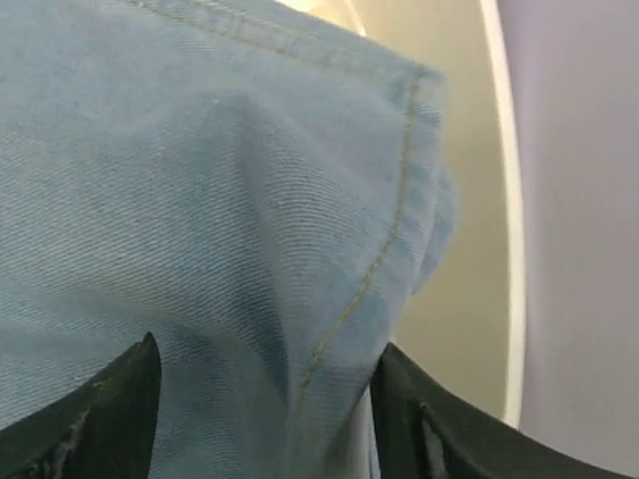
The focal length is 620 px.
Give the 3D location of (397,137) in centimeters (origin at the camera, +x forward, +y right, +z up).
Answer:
(16.5, 2.0, 2.7)

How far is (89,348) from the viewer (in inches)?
6.65

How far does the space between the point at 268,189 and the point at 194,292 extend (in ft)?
0.105

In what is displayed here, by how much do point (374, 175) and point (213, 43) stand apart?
6.4 cm

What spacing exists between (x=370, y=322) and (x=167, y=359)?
56mm

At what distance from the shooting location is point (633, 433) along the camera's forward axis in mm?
220

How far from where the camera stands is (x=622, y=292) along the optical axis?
0.731 ft

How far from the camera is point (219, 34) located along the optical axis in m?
0.183

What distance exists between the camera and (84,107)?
0.174m

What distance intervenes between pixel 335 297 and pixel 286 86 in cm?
6.4

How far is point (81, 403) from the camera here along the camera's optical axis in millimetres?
100

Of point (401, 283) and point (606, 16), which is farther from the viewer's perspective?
point (606, 16)

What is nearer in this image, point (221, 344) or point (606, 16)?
point (221, 344)

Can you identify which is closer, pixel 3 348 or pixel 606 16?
pixel 3 348

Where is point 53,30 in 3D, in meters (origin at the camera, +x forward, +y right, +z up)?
(0.180, -0.078, 0.061)

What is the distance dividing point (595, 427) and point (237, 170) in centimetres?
17.0

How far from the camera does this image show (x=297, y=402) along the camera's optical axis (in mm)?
145

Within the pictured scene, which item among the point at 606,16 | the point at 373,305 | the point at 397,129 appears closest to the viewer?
the point at 373,305

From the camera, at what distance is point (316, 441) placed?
14.5cm

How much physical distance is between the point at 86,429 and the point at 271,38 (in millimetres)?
127

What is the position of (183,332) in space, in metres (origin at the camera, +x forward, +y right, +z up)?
(0.157, -0.035, -0.024)

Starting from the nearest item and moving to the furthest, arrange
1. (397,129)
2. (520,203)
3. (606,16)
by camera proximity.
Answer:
(397,129) → (606,16) → (520,203)

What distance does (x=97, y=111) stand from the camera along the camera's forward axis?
17.4cm
